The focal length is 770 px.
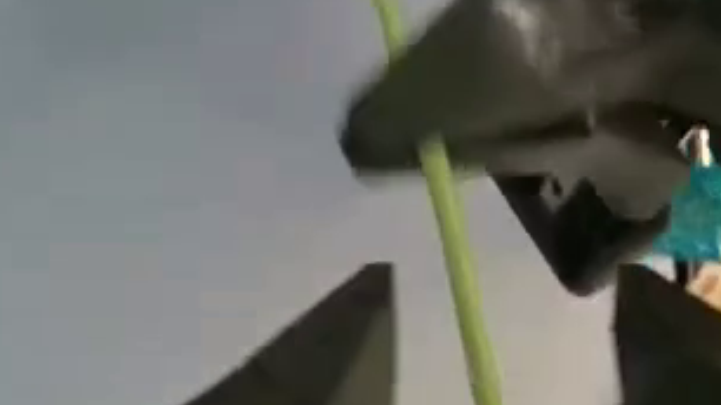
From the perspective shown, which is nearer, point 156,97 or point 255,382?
point 255,382

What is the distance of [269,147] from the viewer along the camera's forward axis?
0.228 m

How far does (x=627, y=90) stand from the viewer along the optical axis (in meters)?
0.139

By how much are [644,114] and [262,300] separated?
133 millimetres

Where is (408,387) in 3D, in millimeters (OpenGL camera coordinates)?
(21, -77, -321)

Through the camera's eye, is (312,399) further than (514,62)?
No

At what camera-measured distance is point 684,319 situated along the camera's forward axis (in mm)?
83

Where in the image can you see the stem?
(462, 309)

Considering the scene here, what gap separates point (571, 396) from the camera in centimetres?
50.3

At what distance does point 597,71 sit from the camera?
0.136 metres

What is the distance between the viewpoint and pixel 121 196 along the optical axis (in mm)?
187

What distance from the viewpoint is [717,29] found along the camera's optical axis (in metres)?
0.136

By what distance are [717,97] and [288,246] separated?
0.463 ft

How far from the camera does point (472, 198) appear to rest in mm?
345

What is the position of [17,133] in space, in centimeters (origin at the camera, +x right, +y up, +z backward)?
(-7.0, 1.5, -16.4)

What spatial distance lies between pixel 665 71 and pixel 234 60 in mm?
117

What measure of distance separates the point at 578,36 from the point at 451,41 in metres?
0.025
